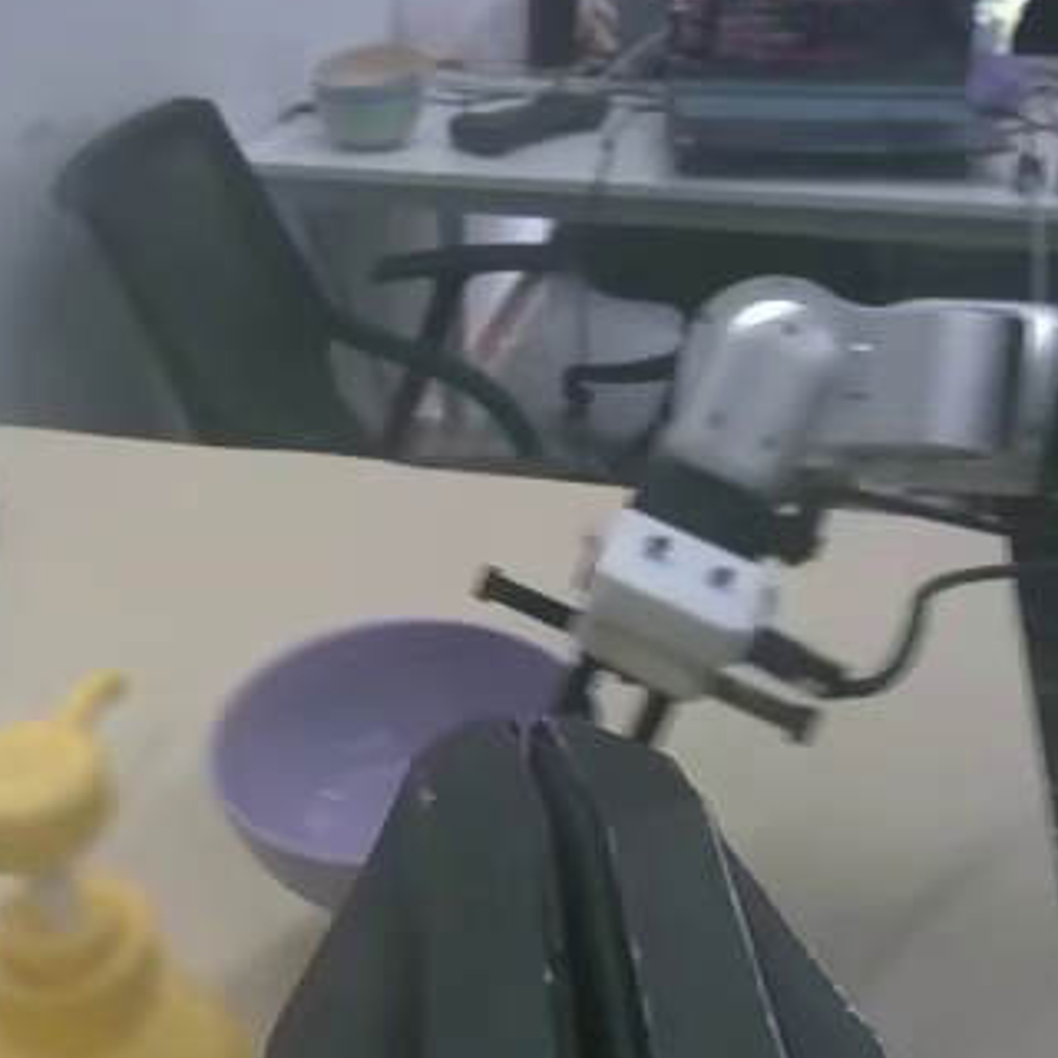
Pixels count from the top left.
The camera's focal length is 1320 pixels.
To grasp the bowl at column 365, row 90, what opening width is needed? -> around 0.12 m
